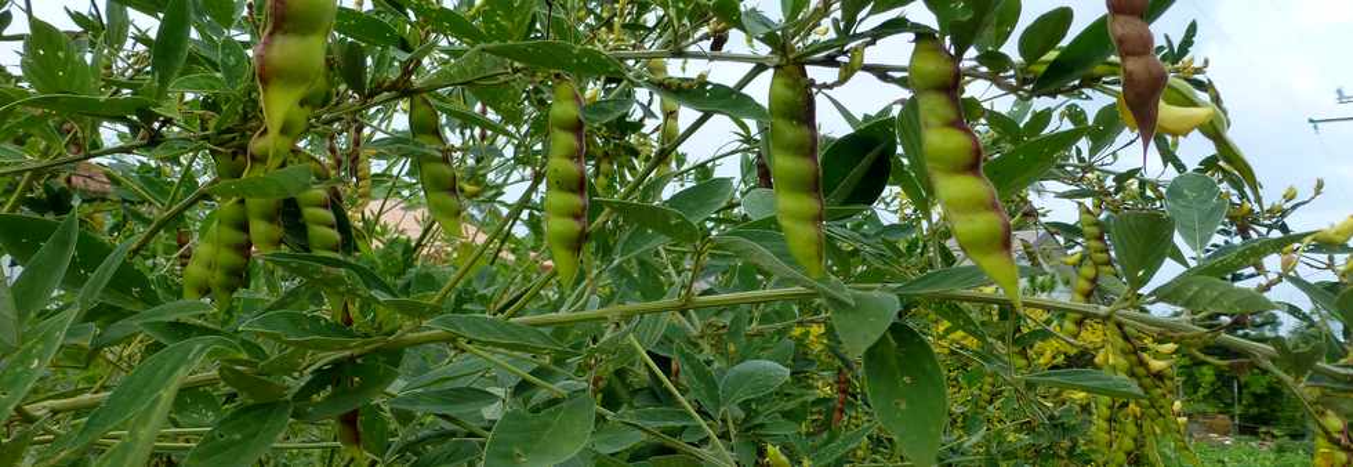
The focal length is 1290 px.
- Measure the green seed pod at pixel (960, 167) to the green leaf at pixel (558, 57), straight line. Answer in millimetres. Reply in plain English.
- About 112mm, straight-line.
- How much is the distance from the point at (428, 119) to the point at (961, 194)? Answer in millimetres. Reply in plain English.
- roughly 206mm
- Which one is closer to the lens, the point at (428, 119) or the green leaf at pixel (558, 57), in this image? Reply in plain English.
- The green leaf at pixel (558, 57) sits closer.
